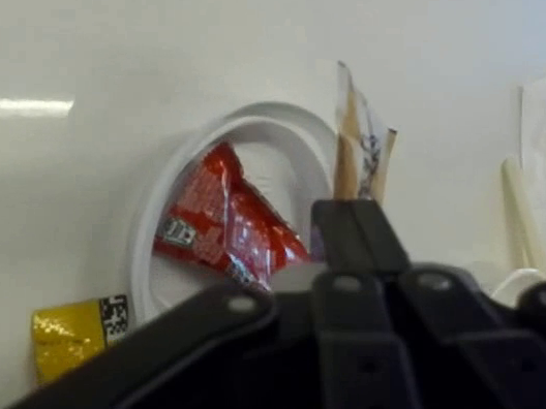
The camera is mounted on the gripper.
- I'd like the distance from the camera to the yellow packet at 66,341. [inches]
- 7.4 in
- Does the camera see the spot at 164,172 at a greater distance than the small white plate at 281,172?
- nope
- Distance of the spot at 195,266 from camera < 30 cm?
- yep
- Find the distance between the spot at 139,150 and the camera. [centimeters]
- 20.3 cm
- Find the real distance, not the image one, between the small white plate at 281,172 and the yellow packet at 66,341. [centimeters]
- 8.3 cm
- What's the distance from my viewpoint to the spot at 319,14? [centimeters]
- 24.9 cm
